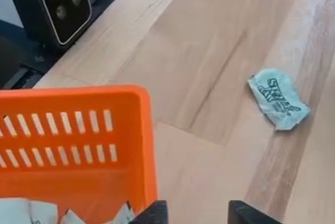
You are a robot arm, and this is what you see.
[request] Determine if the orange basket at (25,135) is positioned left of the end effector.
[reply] yes
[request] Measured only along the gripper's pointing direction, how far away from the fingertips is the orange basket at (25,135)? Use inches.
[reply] approx. 2.5 inches
